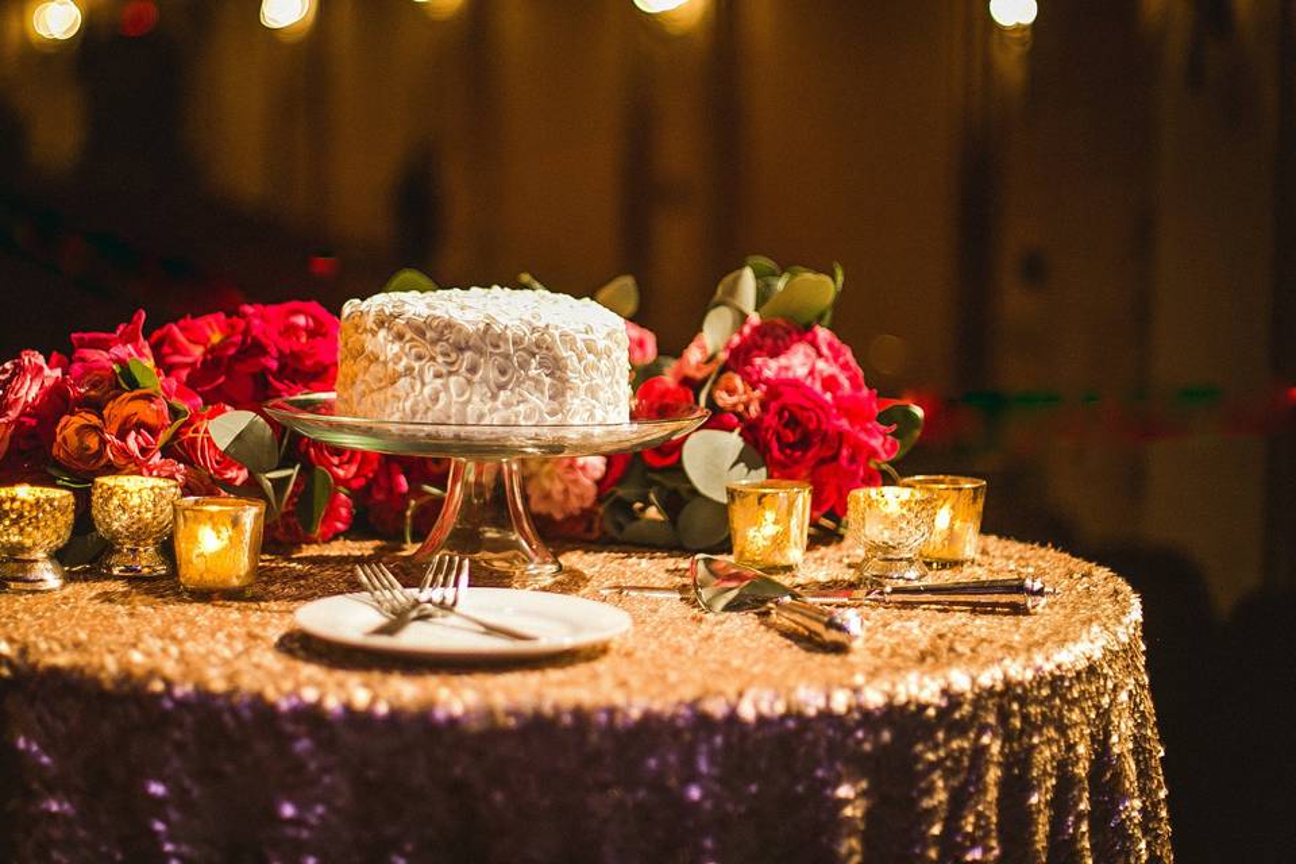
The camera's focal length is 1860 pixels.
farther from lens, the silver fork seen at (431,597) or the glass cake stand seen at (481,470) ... glass cake stand
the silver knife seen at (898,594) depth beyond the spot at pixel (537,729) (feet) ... 1
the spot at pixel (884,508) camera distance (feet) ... 4
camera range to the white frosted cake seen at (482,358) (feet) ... 4
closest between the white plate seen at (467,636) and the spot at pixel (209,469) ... white plate seen at (467,636)
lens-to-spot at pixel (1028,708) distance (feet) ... 4
